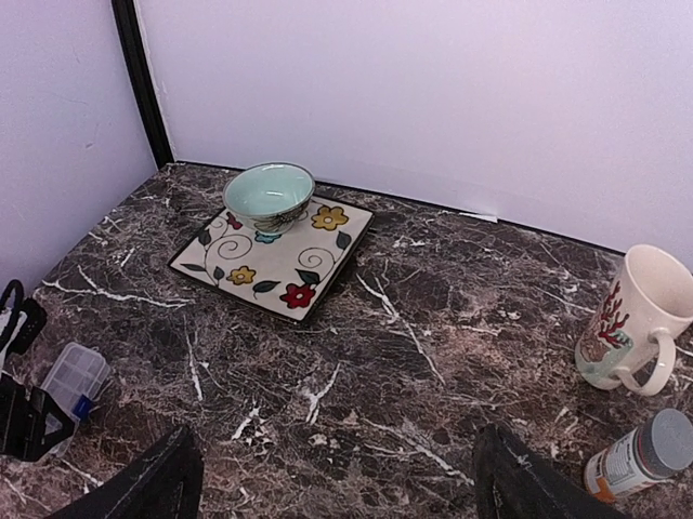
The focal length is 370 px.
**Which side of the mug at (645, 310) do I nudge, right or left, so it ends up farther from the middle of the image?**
left

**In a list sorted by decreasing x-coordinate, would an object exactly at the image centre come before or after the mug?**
after

